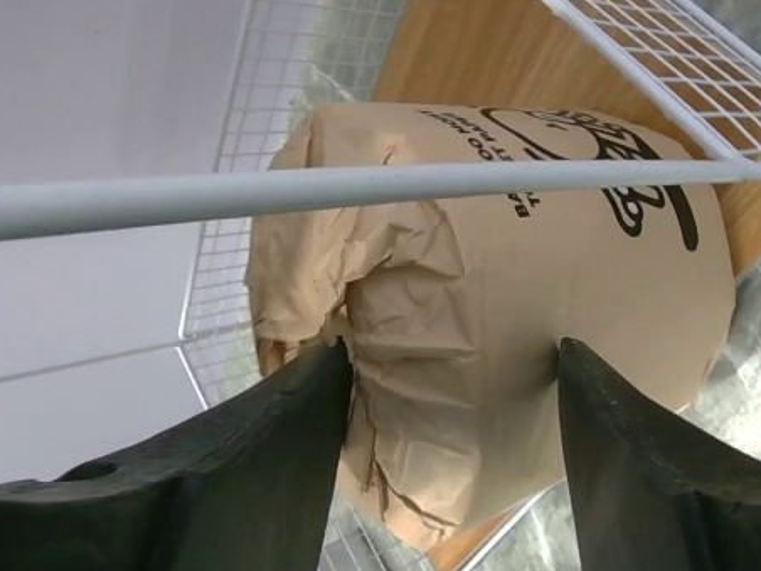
Question: How far ahead of the fingertips is the kraft paper towel roll at <495, 263>, measured along the gripper's pointing direction? Use mm. Say it as you would aloud.
Answer: five millimetres

